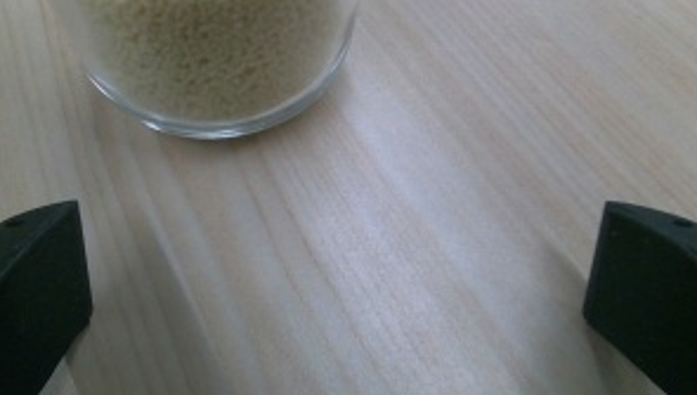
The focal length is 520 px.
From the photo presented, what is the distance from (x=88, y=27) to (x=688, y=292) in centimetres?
12.4

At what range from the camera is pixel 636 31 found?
17.8 cm

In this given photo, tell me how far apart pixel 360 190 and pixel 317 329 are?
0.132ft

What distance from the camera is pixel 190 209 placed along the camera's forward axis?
0.14 m

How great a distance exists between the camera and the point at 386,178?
0.15 metres

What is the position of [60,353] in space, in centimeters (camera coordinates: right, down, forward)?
(-4.9, 2.7, 8.3)

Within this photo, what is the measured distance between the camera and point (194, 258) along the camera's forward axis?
0.13 metres

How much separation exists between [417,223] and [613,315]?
0.182ft

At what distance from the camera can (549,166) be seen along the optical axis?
6.05 inches

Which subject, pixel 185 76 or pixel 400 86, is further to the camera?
pixel 400 86

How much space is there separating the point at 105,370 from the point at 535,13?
170mm

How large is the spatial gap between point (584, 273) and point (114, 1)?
13.1 centimetres

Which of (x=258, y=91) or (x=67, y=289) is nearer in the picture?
(x=67, y=289)

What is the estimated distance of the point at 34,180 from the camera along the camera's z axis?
137 millimetres

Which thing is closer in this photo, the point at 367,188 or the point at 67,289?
the point at 67,289

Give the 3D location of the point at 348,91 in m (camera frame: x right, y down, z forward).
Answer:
(0.000, -0.033, 0.159)

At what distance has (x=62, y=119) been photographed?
0.479ft

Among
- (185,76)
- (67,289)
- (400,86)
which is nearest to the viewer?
(67,289)

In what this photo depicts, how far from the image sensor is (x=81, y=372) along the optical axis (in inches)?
4.61

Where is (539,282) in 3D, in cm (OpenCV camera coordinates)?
(4.9, 2.2, 13.9)

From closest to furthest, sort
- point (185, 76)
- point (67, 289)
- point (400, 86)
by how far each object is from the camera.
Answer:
1. point (67, 289)
2. point (185, 76)
3. point (400, 86)

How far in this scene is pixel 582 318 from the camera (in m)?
0.14
